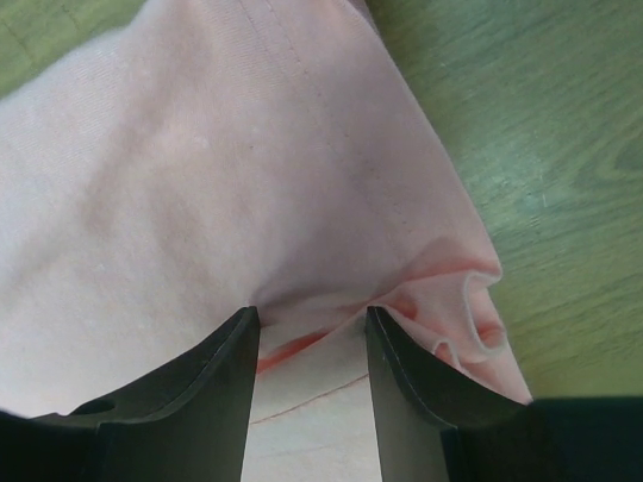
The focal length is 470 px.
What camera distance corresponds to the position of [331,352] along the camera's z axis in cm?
15.6

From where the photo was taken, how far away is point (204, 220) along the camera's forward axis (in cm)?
14.4

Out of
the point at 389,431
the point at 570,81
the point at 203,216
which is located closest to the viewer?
the point at 389,431

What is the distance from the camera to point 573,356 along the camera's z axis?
0.153m

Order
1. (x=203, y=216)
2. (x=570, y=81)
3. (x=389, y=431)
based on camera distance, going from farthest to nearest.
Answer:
1. (x=203, y=216)
2. (x=570, y=81)
3. (x=389, y=431)

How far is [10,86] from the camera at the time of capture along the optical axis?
135mm

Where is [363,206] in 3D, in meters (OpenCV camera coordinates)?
(0.012, -0.010, 0.138)

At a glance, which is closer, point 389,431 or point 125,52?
point 389,431

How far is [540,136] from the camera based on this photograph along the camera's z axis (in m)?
0.127

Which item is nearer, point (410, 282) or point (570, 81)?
point (570, 81)

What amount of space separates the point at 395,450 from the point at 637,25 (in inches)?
4.57

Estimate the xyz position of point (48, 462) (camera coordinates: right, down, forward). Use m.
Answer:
(-0.027, 0.022, 0.045)

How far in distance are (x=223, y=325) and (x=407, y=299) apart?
0.056 metres

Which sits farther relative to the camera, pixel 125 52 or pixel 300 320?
pixel 300 320

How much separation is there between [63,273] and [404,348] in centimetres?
11.8

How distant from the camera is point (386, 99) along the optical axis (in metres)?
0.127

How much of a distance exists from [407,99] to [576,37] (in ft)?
0.145

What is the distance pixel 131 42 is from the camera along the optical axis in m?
0.124

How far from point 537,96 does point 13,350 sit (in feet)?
0.641

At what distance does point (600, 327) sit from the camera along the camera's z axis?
14.8 cm

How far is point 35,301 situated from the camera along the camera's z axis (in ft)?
0.535

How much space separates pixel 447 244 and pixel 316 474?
10.8cm

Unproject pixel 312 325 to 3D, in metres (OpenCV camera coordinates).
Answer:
(-0.003, 0.028, 0.154)
